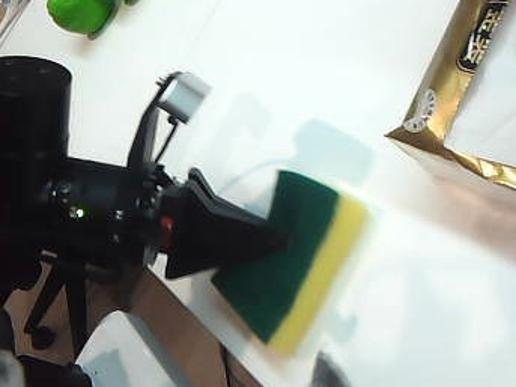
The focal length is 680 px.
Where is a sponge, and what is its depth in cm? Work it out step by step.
Location: (279, 289)
Endpoints: (248, 323), (332, 190)
Span in the image = sqrt((332 - 248)**2 + (323 - 190)**2) = 157 px
Actual span ~ 10.9 cm
Depth = focal length * actual span / span in the image = 680 * 10.9 / 157 = 47.2 cm
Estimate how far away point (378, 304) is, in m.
0.400
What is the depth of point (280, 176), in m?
0.491
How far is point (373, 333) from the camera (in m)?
0.394
